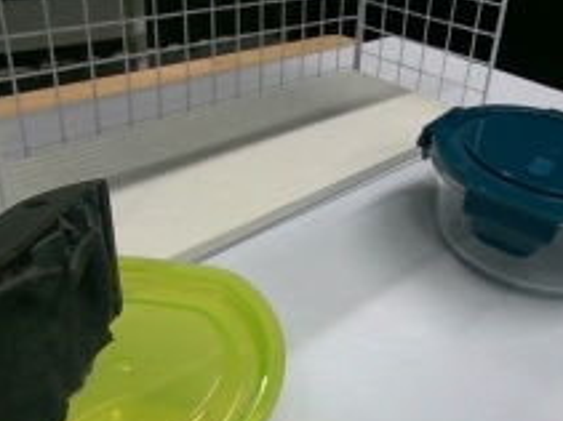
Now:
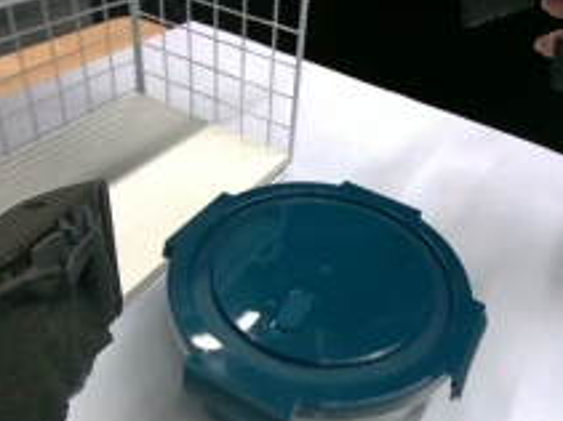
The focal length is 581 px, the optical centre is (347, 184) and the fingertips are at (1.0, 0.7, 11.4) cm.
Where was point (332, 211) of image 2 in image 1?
[548, 123]
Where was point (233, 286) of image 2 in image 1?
[485, 150]
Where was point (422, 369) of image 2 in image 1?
out of view
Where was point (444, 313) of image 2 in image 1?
out of view
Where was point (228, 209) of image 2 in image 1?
[464, 112]
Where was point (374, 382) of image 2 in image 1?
out of view
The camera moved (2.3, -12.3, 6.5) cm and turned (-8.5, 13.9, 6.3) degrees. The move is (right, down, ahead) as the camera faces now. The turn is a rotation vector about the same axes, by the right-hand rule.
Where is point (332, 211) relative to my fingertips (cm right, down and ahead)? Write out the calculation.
Match in image 1: (548, 123)
Lens distortion: small
Without the rotation = (548, 123) rotated by (8.5, -13.9, -6.3) degrees = (391, 25)
Shift in y = 25 - 211 = -186 px
Pixels from centre = 25 - 184 = -159 px
Depth = (focal length * move down - pixels from centre * move ahead) / shift = (581 * (-12.3) - (-159) * 6.5) / (-186) = (-7146.3 - (-1033.5)) / (-186) = -6112.8 / (-186) = 32.9 cm
Right of the camera = (x - centre x) * depth / focal length = (332 - 347) * 32.9 / 581 = -0.8 cm
Down from the camera = (y - centre y) * depth / focal length = (211 - 184) * 32.9 / 581 = 1.5 cm
Offset = (right, down, depth) - fingertips = (-0.8, 1.5, 32.9) - (1.0, 0.7, 11.4) = (-1.8, 0.8, 21.5) cm
Would closing now pinch that exact spot? no
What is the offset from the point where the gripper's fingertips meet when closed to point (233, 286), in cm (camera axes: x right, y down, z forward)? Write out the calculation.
Match in image 1: (485, 150)
Lens distortion: small
Without the rotation = (485, 150) rotated by (8.5, -13.9, -6.3) degrees = (334, 57)
Shift in y = 57 - 286 = -229 px
Pixels from centre = 57 - 184 = -127 px
Depth = (focal length * move down - pixels from centre * move ahead) / shift = (581 * (-12.3) - (-127) * 6.5) / (-229) = (-7146.3 - (-825.5)) / (-229) = -6320.8 / (-229) = 27.6 cm
Right of the camera = (x - centre x) * depth / focal length = (233 - 347) * 27.6 / 581 = -5.4 cm
Down from the camera = (y - centre y) * depth / focal length = (286 - 184) * 27.6 / 581 = 4.8 cm
Offset = (right, down, depth) - fingertips = (-5.4, 4.8, 27.6) - (1.0, 0.7, 11.4) = (-6.4, 4.1, 16.2) cm
Would closing now pinch that exact spot? no
